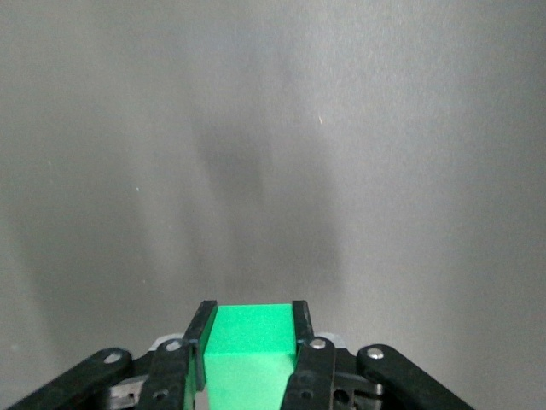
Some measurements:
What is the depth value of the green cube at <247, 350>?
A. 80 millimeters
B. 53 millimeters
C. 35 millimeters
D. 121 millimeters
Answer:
D
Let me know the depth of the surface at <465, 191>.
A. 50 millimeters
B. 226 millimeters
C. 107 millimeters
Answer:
B
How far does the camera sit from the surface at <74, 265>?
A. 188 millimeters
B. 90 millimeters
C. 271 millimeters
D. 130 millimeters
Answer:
C
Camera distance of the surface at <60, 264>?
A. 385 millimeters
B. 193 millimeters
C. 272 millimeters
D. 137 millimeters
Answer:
C
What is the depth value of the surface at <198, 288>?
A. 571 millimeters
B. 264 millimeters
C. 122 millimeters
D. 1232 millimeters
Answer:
B
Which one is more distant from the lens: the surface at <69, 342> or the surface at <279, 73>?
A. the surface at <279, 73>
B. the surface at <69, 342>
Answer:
B
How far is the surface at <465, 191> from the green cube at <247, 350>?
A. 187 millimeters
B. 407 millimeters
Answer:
A
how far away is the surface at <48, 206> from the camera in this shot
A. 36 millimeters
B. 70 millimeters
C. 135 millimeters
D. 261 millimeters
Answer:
D
